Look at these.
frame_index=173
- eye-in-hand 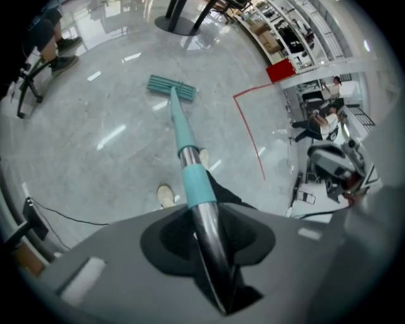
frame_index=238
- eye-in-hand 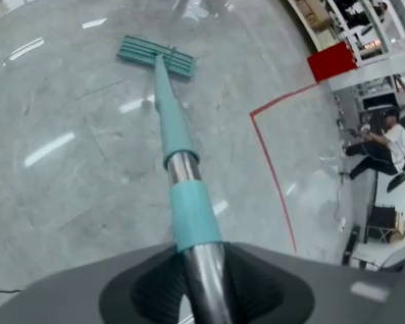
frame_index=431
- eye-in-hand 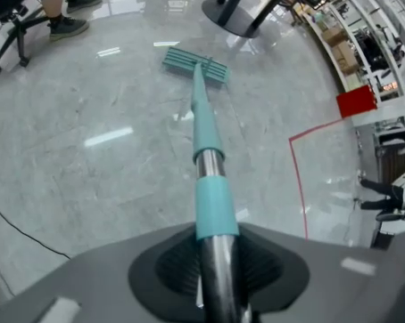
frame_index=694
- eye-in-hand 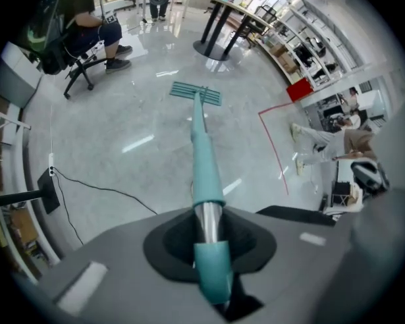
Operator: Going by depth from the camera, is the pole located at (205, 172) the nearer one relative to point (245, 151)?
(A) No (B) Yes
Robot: B
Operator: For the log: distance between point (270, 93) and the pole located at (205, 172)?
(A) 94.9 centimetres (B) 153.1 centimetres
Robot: B
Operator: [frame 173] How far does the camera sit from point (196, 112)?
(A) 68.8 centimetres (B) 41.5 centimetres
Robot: A
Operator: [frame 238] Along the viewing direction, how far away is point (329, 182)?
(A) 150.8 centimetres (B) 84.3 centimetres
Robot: A
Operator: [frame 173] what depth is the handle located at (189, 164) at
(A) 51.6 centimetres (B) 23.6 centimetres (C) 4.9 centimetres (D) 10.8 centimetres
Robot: D
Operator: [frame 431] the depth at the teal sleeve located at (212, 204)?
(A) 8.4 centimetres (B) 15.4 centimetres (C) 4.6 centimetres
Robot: A
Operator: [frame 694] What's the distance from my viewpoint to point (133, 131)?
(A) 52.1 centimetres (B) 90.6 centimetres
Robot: A
